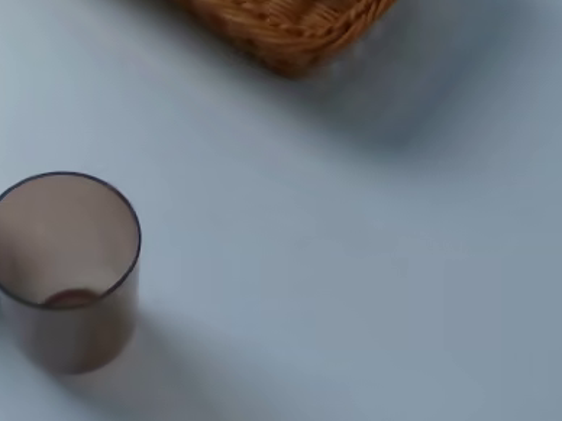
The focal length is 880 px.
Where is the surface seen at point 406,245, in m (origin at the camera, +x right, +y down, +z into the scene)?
(0.071, 0.020, 0.508)

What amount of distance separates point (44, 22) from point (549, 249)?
0.33 m

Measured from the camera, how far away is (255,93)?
54.5 centimetres

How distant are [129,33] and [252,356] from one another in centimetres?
22.4

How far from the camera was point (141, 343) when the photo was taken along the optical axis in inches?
17.75

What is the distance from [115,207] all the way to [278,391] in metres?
0.14

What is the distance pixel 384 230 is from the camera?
1.676ft

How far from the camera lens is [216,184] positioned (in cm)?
50.7

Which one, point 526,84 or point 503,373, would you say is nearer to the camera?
point 503,373

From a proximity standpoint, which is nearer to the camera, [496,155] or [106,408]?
[106,408]

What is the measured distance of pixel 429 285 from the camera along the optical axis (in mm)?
497

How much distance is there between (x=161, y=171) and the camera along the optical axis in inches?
19.89

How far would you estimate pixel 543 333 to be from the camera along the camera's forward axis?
19.45 inches

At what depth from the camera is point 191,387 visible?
0.44 metres

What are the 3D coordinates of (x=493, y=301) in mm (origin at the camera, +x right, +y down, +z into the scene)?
(117, 51, 499)

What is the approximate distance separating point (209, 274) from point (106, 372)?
0.255ft

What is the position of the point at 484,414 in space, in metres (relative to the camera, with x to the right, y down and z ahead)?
(0.105, 0.106, 0.463)

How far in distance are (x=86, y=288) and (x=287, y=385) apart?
0.378 ft

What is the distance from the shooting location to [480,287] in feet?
1.65

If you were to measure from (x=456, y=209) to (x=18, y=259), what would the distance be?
0.845ft
